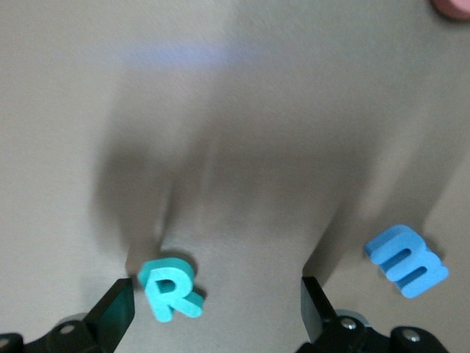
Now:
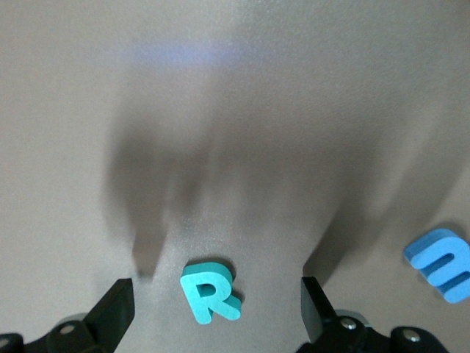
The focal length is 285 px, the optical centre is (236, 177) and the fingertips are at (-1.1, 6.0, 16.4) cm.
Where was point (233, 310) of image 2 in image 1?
[194, 307]
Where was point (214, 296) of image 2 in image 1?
[174, 293]
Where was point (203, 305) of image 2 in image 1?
[163, 302]
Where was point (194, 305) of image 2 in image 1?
[153, 302]
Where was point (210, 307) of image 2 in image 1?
[170, 304]
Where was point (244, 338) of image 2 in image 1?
[207, 337]
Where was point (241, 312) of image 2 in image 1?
[202, 310]
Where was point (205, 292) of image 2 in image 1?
[166, 288]
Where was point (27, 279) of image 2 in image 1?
out of view
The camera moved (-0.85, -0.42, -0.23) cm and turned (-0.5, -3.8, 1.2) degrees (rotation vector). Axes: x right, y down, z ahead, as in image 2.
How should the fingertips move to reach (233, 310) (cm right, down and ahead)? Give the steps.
Match in image 1: (194, 307)
Lens distortion: small
With the camera's turn undone = (194, 307) rotated by (0.5, 3.8, -1.2) degrees = (216, 304)
Shift in x = 216 − 233 = -17 px
Pixels from centre = 216 − 236 = -20 px
Depth = (focal length × move right − pixels from centre × move ahead) / shift = (285 × (-0.85) − (-20) × (-0.23)) / (-17) = (-242.25 − 4.6) / (-17) = -246.85 / (-17) = 14.5 cm
Right of the camera = (x − centre x) × depth / focal length = (233 − 236) × 14.5 / 285 = -0.2 cm
Down from the camera = (y − centre y) × depth / focal length = (310 − 177) × 14.5 / 285 = 6.8 cm
Offset = (right, down, depth) − fingertips = (-0.2, 6.8, 14.5) − (-1.1, 6.0, 16.4) = (0.9, 0.8, -1.9) cm
Between the fingers? yes
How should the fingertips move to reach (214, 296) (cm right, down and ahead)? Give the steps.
Match in image 1: (174, 293)
Lens distortion: small
With the camera's turn undone = (174, 293) rotated by (0.5, 3.8, -1.2) degrees = (196, 290)
Shift in x = 196 − 214 = -18 px
Pixels from centre = 196 − 236 = -40 px
Depth = (focal length × move right − pixels from centre × move ahead) / shift = (285 × (-0.85) − (-40) × (-0.23)) / (-18) = (-242.25 − 9.2) / (-18) = -251.45 / (-18) = 14.0 cm
Right of the camera = (x − centre x) × depth / focal length = (214 − 236) × 14.0 / 285 = -1.1 cm
Down from the camera = (y − centre y) × depth / focal length = (296 − 177) × 14.0 / 285 = 5.8 cm
Offset = (right, down, depth) − fingertips = (-1.1, 5.8, 14.0) − (-1.1, 6.0, 16.4) = (0.0, -0.2, -2.4) cm
Between the fingers? yes
